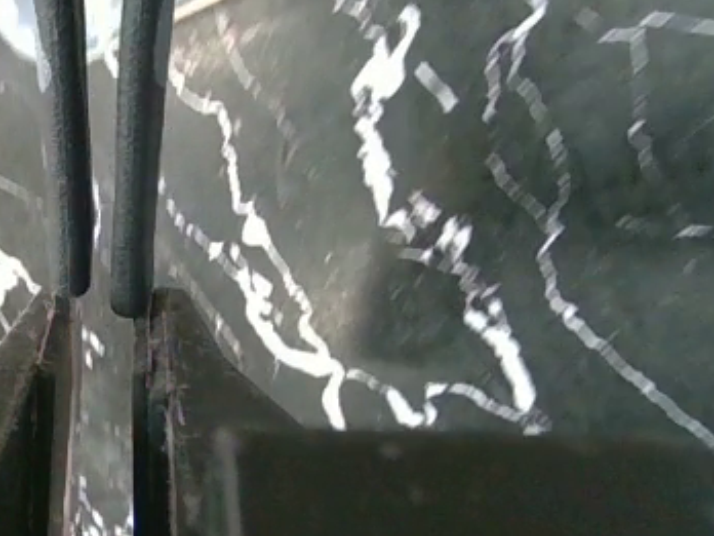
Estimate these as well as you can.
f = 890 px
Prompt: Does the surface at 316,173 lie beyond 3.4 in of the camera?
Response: yep

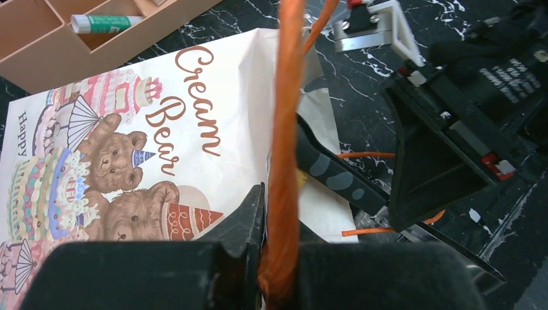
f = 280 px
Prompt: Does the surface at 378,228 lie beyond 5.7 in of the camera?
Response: yep

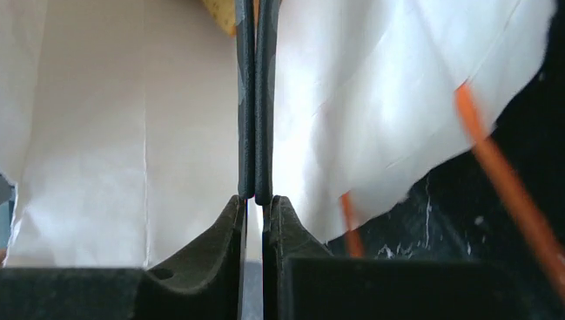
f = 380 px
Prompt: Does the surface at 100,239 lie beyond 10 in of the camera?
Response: nope

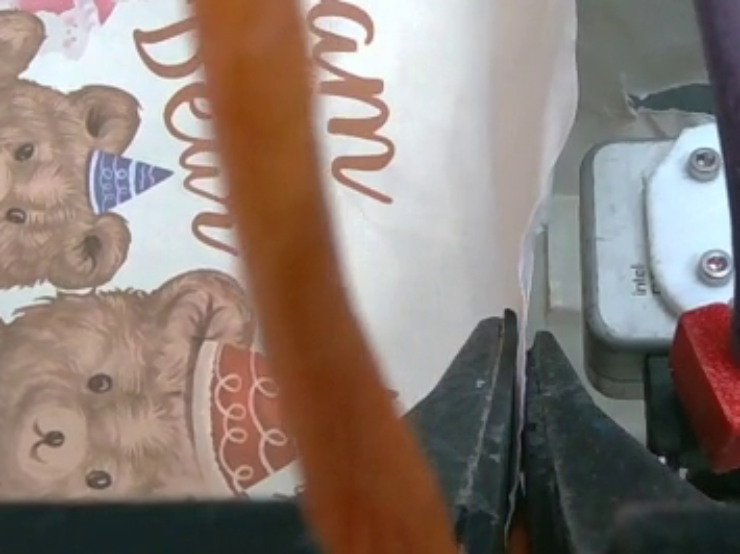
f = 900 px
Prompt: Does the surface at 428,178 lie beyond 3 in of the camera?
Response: yep

